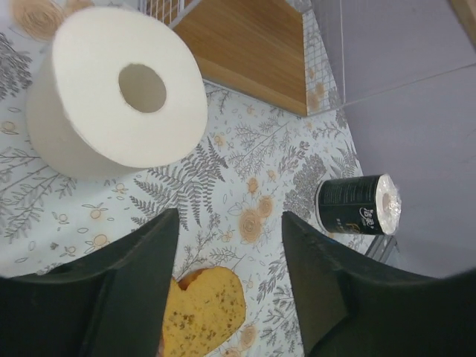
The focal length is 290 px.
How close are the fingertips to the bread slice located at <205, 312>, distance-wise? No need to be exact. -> That's about 20 cm.
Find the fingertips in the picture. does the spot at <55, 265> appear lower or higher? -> The spot at <55, 265> is lower in the picture.
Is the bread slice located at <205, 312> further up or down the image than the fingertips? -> The bread slice located at <205, 312> is further down in the image.
